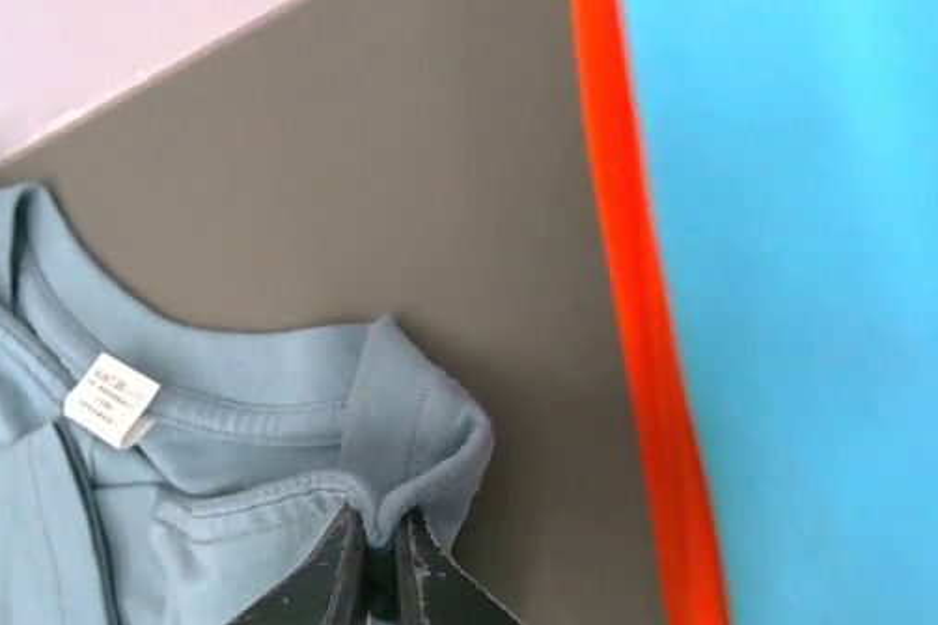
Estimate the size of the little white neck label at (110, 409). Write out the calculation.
Physical span ≈ 2.1 cm
Edge pixels: (94, 435), (135, 371)
Span in pixels = √((135 - 94)² + (435 - 371)²) = 76 px
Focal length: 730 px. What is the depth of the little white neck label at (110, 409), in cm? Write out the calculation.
Distance from the camera = focal length × physical span / span in pixels = 730 × 2.1 / 76 = 20.2 cm
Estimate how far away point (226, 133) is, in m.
0.196
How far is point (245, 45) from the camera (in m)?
0.193
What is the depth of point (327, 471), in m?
0.170
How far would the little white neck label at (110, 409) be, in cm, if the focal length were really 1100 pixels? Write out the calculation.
Distance from the camera = focal length × physical span / span in pixels = 1100 × 2.1 / 76 = 30.4 cm
